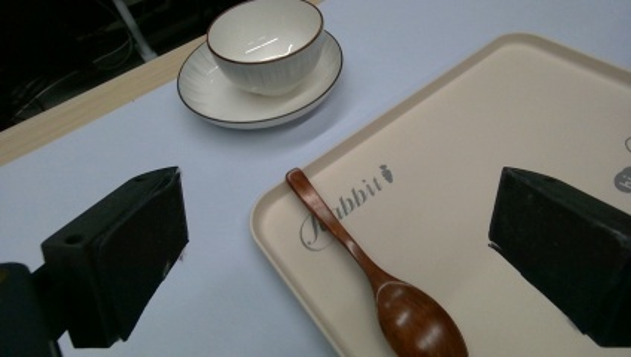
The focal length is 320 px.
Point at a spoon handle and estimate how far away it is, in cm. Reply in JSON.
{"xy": [298, 182], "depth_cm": 27.5}
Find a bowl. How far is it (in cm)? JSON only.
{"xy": [265, 36], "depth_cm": 35.4}
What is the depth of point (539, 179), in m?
0.08
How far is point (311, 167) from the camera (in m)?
0.29
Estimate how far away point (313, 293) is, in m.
0.23
